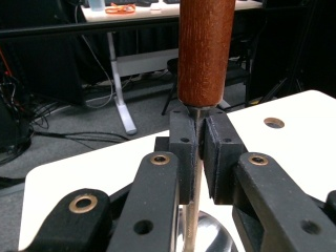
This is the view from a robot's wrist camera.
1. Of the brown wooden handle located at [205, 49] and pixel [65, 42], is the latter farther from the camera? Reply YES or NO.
YES
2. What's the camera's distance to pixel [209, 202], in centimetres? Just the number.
37.9
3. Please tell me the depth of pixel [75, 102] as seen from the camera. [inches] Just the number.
70.8
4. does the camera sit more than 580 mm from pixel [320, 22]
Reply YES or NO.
YES
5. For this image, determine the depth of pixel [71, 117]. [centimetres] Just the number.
176.9
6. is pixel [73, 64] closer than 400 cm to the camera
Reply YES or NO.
YES
